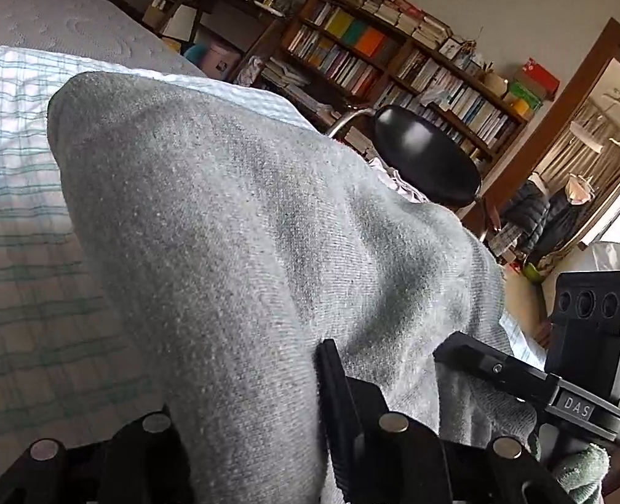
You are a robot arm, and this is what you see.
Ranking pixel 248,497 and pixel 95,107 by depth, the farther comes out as pixel 95,107.
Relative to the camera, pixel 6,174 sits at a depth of 0.3m.
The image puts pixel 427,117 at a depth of 2.0m.
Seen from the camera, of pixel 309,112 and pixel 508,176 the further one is pixel 309,112.
